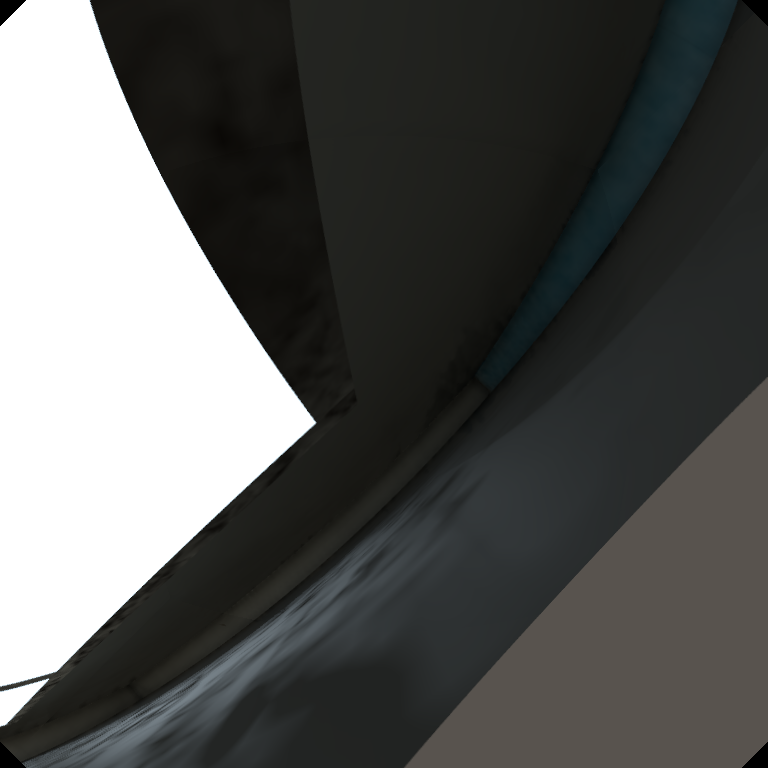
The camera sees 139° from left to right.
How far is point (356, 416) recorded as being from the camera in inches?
13.88

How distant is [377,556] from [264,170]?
0.12m

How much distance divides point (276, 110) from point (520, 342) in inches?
39.85

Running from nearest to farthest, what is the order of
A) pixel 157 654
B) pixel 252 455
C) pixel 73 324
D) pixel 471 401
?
pixel 73 324 → pixel 252 455 → pixel 157 654 → pixel 471 401

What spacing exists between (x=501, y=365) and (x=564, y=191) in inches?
32.35

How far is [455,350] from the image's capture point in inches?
21.09

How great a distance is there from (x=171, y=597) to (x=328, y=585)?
0.37 meters

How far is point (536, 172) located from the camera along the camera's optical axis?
0.23 m

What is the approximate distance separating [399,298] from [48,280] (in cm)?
20.3

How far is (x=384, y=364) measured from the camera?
0.979 ft

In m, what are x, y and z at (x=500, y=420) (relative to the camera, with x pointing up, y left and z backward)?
(-0.014, -0.045, -0.116)

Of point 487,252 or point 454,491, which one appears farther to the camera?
point 487,252

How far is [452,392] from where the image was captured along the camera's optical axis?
1054 millimetres

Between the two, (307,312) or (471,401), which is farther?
(471,401)

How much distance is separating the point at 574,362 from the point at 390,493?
1.18 meters

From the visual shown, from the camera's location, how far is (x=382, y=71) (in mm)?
70

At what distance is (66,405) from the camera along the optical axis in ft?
0.22

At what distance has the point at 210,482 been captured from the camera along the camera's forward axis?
189mm

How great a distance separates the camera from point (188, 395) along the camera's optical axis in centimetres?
12.1

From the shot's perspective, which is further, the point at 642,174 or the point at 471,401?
the point at 471,401

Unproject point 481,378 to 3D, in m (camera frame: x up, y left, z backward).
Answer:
(0.023, -0.414, -1.299)

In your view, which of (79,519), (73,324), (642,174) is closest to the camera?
(73,324)

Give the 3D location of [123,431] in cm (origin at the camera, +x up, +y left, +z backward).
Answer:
(-2.0, 10.8, -9.9)
